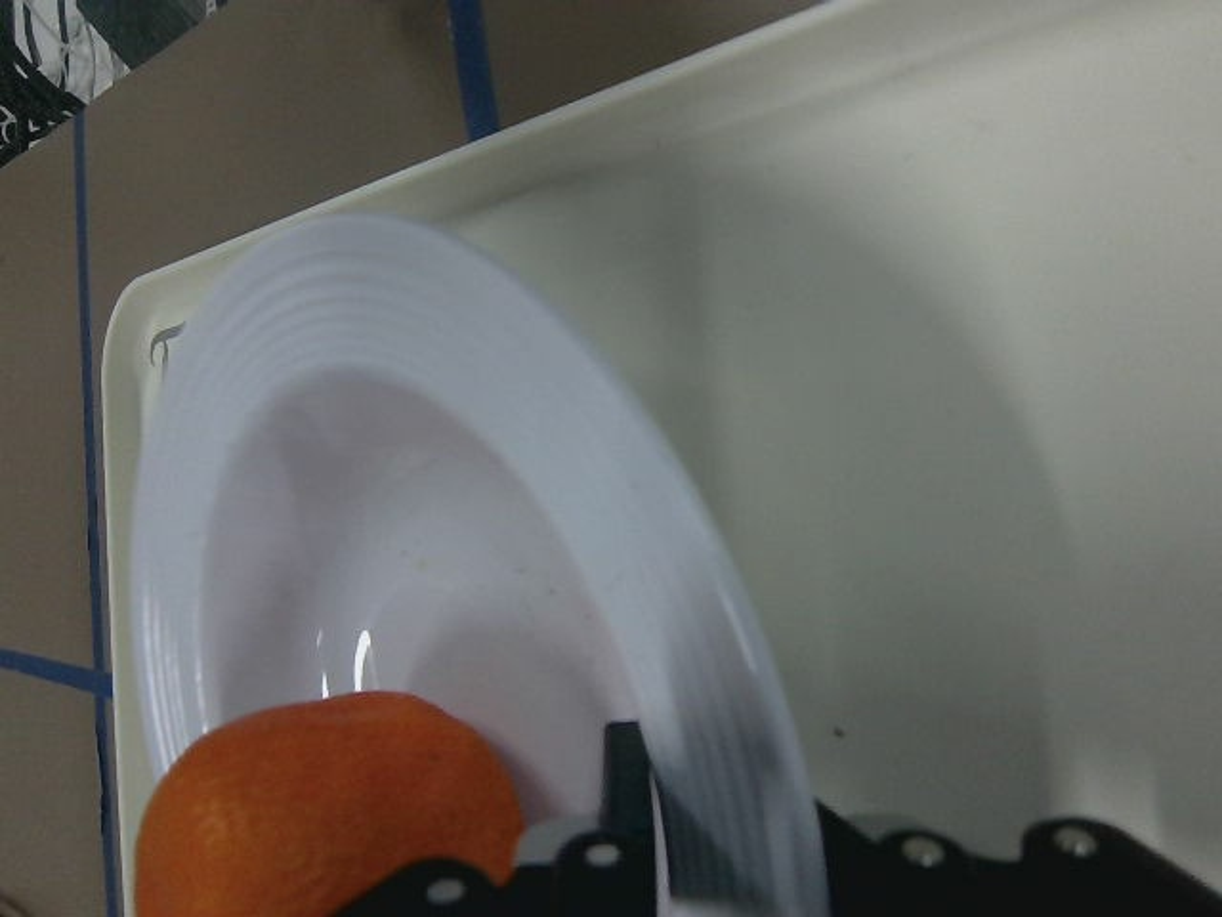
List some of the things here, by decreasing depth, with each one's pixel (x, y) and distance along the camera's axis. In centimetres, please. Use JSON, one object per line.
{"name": "white plastic tray", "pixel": [919, 298], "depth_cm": 16.3}
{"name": "orange fruit", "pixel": [289, 810], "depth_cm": 16.0}

